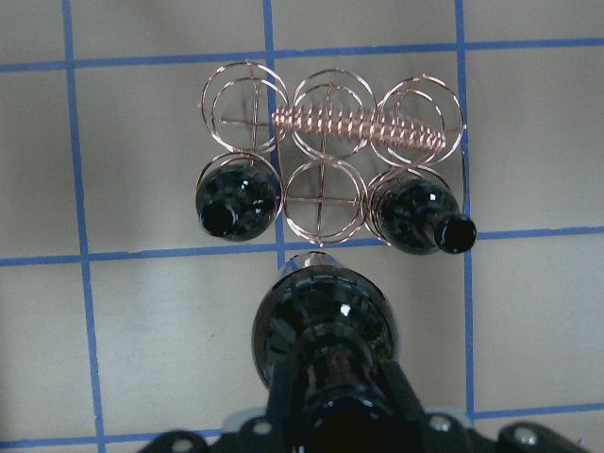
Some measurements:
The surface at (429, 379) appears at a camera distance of 56.2 cm.
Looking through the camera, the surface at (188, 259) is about 54.3 cm away.
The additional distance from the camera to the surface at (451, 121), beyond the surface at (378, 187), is 8.4 cm.
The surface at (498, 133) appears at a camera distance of 54.2 cm.
